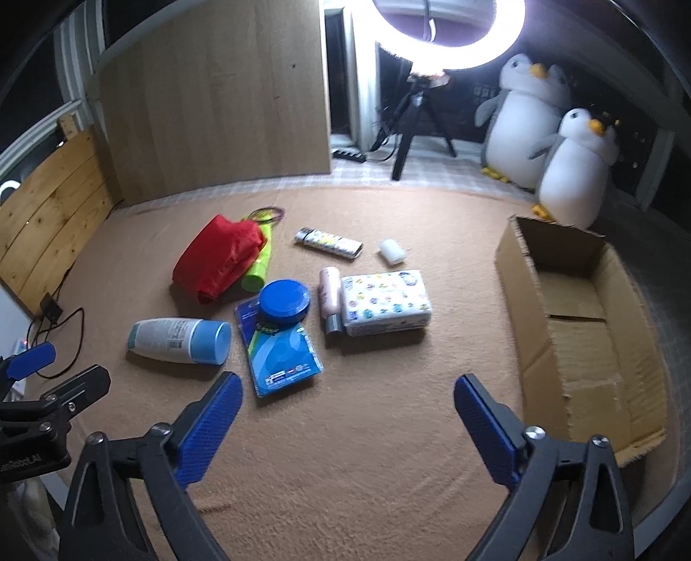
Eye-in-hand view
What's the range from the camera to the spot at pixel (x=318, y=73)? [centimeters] 30.7 cm.
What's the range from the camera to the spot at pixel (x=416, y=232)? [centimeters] 32.1 cm.
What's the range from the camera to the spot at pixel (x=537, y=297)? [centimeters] 17.8 cm.
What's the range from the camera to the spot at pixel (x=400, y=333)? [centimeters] 23.9 cm.
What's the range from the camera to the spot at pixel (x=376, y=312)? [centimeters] 22.1 cm.
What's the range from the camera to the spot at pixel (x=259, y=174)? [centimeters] 44.1 cm.
